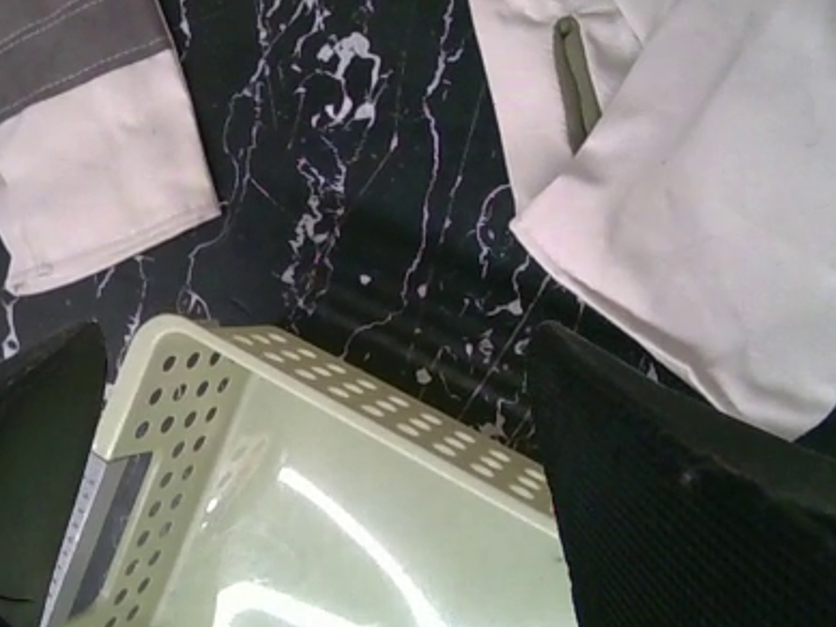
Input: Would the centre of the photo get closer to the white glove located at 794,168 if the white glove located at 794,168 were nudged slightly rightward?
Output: no
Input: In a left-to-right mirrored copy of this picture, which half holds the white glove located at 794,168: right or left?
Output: left
